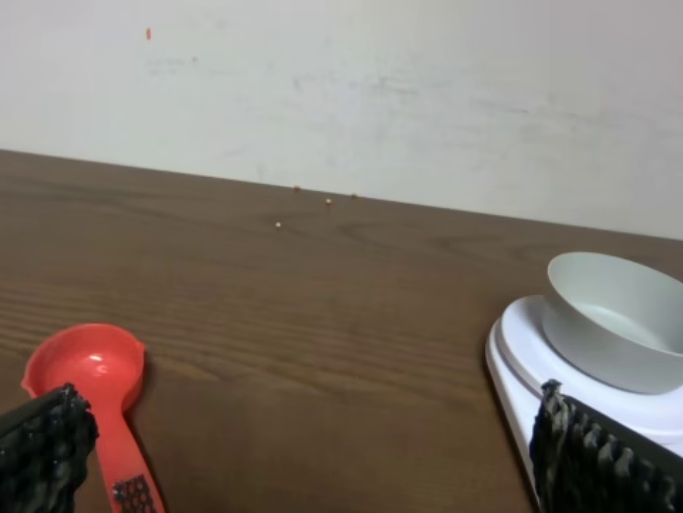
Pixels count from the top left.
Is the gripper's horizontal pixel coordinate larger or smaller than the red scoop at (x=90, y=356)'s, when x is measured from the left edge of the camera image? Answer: Larger.
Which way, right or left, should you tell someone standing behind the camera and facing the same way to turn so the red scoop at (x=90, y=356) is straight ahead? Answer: Left.
